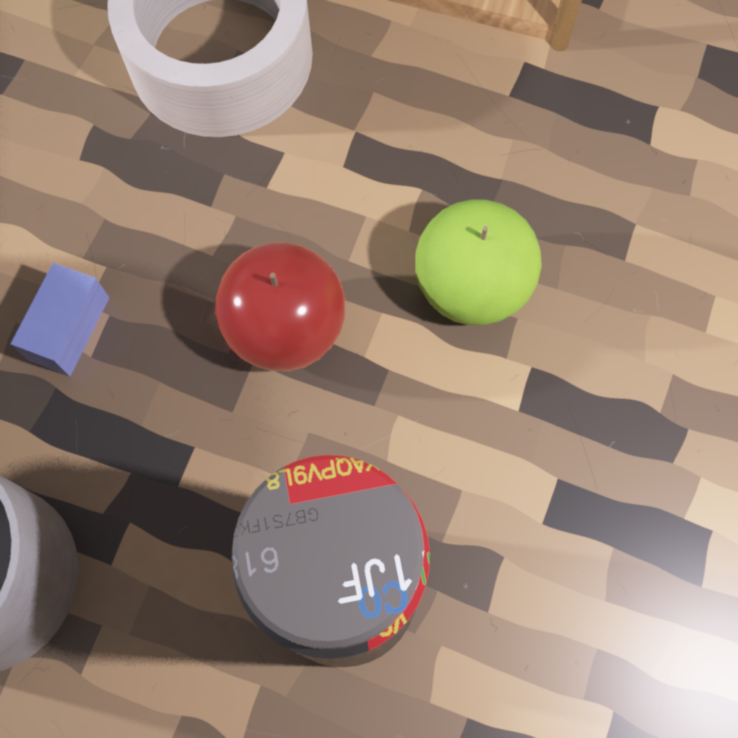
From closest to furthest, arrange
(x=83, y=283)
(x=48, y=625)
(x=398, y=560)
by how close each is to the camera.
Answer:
(x=398, y=560), (x=48, y=625), (x=83, y=283)

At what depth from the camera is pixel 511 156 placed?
54.1 cm

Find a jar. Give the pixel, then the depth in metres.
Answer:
(330,559), 0.325 metres

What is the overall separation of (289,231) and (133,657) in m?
0.225

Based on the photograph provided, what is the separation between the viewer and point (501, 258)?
46.3cm

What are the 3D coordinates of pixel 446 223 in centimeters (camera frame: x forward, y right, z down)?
(47.3, 3.6, -6.8)

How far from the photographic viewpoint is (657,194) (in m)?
0.533

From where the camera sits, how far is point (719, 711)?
454 mm

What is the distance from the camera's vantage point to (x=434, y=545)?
47.8 centimetres

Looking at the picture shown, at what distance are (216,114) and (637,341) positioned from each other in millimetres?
246

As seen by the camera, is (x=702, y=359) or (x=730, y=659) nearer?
(x=730, y=659)

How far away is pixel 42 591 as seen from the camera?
429mm

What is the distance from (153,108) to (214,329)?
0.129 metres

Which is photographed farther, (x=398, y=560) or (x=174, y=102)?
(x=174, y=102)

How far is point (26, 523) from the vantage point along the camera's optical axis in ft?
1.354

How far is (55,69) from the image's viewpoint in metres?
0.560

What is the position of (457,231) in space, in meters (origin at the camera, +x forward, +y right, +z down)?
(0.468, 0.041, -0.064)

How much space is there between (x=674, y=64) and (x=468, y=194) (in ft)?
0.460
